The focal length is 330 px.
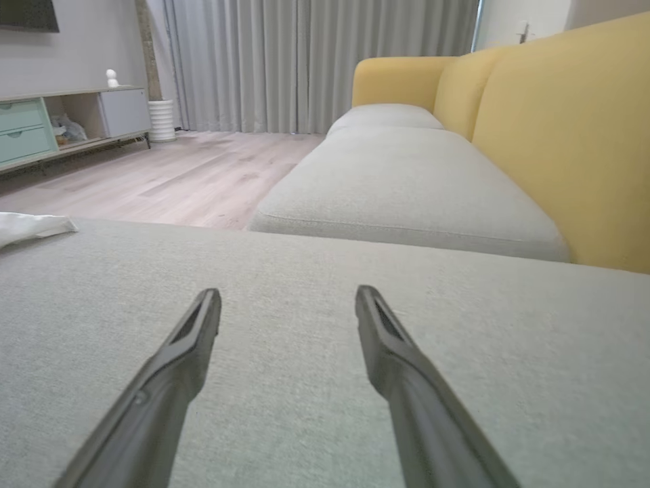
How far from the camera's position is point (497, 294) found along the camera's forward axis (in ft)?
1.057

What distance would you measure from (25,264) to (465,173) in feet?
2.642

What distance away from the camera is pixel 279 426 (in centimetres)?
18.1

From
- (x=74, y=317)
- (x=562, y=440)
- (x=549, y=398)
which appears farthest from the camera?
(x=74, y=317)

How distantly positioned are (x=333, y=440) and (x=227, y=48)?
12.945ft

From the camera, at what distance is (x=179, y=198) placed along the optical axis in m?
1.692

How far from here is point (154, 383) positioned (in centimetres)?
6.4

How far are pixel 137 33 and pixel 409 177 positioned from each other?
3.454 metres

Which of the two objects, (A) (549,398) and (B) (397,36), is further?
(B) (397,36)

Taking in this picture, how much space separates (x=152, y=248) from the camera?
1.224ft

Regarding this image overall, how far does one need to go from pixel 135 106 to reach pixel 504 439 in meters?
3.106

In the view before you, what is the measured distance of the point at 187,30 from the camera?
3.363 m

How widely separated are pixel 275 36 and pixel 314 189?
3.255 metres

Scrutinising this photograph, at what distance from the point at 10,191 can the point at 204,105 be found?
2.290m

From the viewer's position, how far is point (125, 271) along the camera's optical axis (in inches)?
12.51

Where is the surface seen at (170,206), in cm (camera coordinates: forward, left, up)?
(157.7, 75.4, 18.7)

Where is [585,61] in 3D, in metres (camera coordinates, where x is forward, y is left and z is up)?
(0.699, -0.492, 0.346)

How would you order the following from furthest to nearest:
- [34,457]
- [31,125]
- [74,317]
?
1. [31,125]
2. [74,317]
3. [34,457]

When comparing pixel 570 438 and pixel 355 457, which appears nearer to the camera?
pixel 355 457

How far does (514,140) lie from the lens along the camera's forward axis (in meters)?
0.980

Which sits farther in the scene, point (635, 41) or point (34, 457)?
point (635, 41)

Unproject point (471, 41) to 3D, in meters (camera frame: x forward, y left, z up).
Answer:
(3.130, -1.247, 1.739)

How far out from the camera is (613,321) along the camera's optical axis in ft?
0.983
